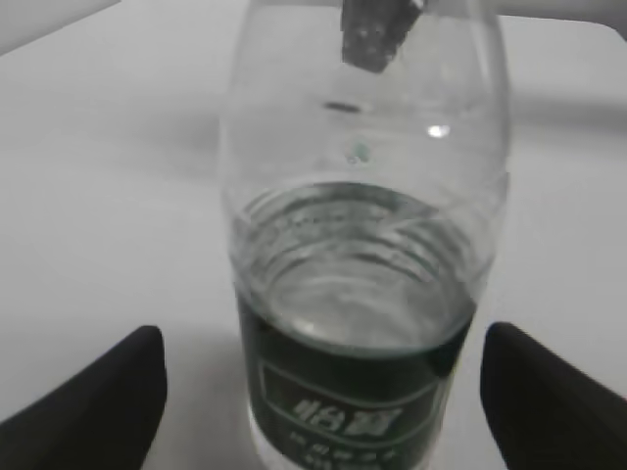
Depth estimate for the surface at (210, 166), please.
I'd say 27cm.
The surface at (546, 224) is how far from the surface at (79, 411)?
They're about 24cm apart.
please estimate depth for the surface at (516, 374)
Approximately 10cm.
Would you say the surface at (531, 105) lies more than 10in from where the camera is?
Yes
